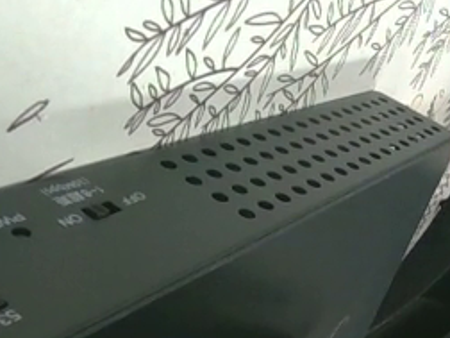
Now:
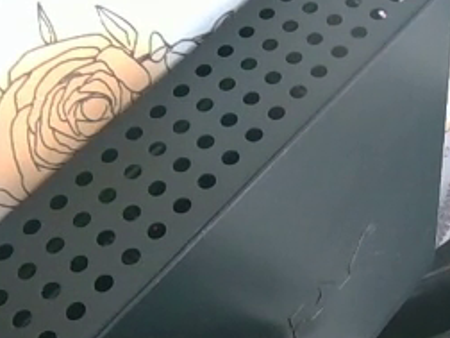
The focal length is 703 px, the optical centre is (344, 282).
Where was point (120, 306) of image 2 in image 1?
moved
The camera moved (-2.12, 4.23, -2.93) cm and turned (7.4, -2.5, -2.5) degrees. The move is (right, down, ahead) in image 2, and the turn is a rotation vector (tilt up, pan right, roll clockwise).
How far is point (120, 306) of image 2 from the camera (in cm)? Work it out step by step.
Match in image 1: it moved, so can't triangulate
Depth ≈ 9.1 cm
